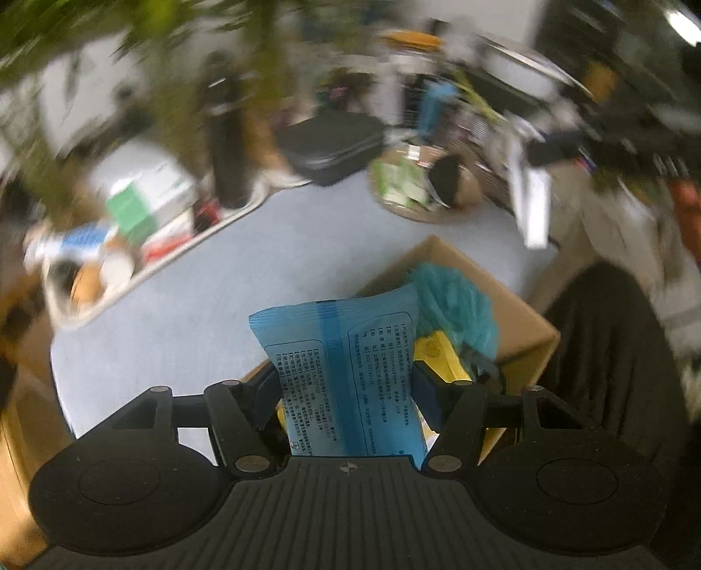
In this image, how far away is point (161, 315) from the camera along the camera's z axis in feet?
1.294

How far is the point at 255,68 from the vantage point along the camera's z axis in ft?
1.704

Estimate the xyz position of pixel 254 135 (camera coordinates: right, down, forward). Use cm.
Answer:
(-16.1, -26.9, 49.7)

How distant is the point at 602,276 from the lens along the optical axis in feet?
0.950

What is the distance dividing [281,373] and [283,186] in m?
0.482

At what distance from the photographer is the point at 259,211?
0.521m

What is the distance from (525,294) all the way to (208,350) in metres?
0.496

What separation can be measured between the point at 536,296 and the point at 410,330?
1.507 feet

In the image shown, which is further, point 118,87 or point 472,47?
point 472,47

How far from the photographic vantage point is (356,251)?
49.8 centimetres

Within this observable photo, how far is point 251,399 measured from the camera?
0.348ft

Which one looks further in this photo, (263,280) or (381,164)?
(381,164)

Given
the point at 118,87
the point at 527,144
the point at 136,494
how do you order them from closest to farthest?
the point at 136,494 < the point at 527,144 < the point at 118,87

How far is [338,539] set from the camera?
41mm

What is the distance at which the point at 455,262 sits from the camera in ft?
0.997

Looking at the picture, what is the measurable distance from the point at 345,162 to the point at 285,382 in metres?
0.481

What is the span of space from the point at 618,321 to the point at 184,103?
0.689 meters

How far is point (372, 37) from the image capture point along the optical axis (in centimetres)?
70.5

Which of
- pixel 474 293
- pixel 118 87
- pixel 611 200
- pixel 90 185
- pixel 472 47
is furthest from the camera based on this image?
pixel 611 200

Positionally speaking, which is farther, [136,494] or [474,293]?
[474,293]

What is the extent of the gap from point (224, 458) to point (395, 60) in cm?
81.4

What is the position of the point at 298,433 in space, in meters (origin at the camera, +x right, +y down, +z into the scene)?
(-0.023, 0.065, 0.138)

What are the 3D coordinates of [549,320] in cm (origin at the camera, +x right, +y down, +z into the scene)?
(25.3, 3.5, 35.2)
